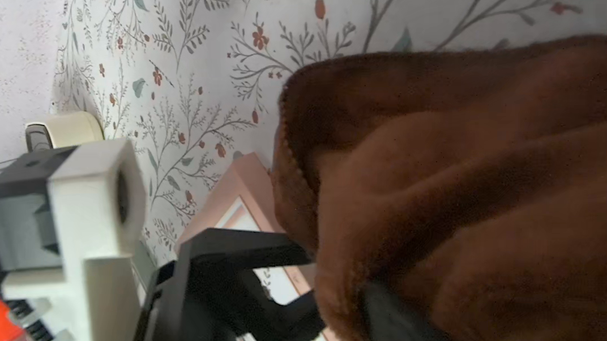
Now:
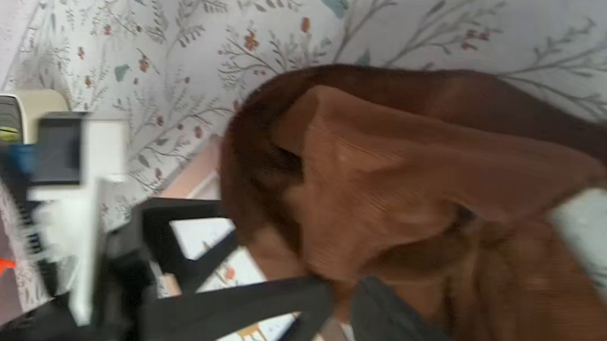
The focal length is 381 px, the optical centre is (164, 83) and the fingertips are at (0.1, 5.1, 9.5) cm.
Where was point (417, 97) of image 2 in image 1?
[502, 86]
